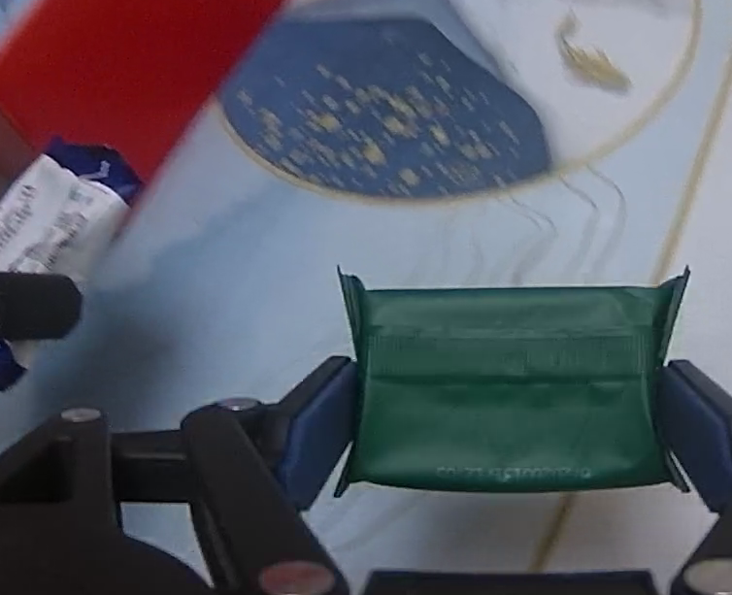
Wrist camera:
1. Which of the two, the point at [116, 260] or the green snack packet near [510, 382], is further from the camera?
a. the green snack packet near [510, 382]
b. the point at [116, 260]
b
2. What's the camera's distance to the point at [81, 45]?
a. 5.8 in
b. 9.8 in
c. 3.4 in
b
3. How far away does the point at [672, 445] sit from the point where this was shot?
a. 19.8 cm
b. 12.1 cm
b
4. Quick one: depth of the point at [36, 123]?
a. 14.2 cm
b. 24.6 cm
b
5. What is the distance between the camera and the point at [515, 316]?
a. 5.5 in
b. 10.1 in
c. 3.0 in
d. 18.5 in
a
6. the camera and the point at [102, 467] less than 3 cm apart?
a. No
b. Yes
a
